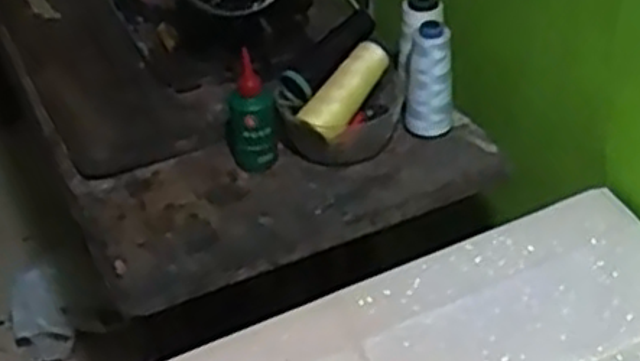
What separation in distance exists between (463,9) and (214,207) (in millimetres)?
324

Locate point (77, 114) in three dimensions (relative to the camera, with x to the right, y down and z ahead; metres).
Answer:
(-0.239, -0.065, 0.899)

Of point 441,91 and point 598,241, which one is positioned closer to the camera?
point 598,241

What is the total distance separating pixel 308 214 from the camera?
32.26 inches

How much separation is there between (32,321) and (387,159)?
90.4 cm

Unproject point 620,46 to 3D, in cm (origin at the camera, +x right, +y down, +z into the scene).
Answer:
(24.6, -10.9, 74.4)

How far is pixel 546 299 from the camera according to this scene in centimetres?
69.1

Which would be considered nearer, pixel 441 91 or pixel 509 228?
pixel 509 228

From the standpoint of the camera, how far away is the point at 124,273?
762mm

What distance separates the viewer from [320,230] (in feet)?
2.645

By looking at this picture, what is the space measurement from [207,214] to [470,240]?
0.236 m

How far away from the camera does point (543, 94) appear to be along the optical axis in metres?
0.846

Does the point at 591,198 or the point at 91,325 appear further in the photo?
the point at 91,325

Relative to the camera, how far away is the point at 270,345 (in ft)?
2.212

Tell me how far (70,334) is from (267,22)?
0.864 metres

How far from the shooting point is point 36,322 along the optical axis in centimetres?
151.9

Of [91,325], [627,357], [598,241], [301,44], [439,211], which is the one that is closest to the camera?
[627,357]

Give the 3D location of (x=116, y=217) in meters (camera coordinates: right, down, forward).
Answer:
(-0.183, 0.033, 0.814)

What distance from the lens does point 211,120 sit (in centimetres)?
88.8

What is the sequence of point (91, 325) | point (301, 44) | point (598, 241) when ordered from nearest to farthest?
point (598, 241), point (301, 44), point (91, 325)

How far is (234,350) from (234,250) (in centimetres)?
12.9

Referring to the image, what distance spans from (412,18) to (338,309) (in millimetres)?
304

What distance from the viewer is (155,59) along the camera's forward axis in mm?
957
